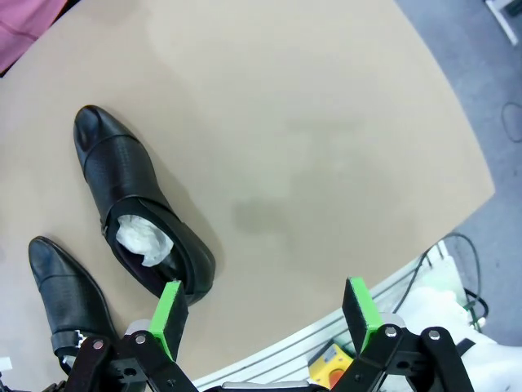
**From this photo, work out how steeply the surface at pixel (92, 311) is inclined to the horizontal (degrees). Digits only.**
71

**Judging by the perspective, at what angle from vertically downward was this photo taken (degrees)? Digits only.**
4

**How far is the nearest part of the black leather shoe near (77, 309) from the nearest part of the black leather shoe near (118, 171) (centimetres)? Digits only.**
9.7

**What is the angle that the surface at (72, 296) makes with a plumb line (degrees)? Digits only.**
43

